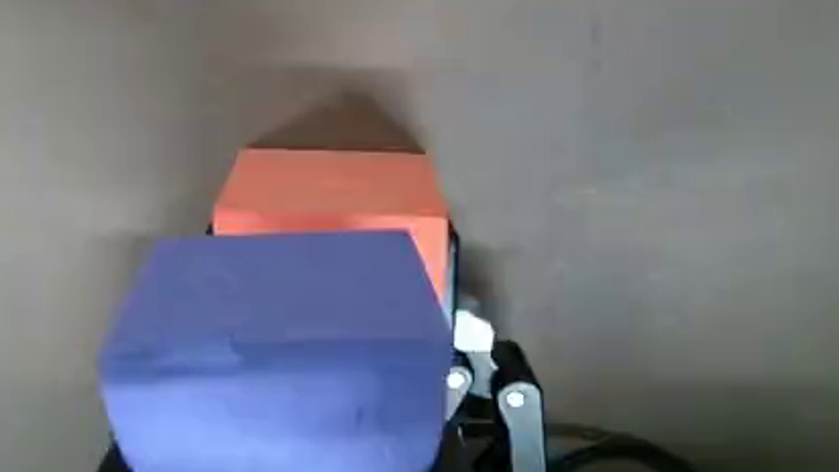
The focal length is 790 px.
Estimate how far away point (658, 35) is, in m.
0.247
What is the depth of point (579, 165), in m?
0.261
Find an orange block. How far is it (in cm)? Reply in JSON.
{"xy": [280, 190], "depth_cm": 22.5}
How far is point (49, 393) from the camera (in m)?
0.294
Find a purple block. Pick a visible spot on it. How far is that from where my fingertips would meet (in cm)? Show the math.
Where the fingertips would meet: pixel (295, 450), depth ≈ 15.6 cm
Purple block: pixel (275, 365), depth ≈ 13.4 cm
Ahead = object depth - fingertip depth = 13.4 - 15.6 = -2.2 cm
Right of the fingertips ≈ -0.2 cm
Down from the fingertips ≈ -2.2 cm
Distance = √(ahead² + right² + down²) = √((-2.2)² + (-0.2)² + (-2.2)²) = 3.1 cm
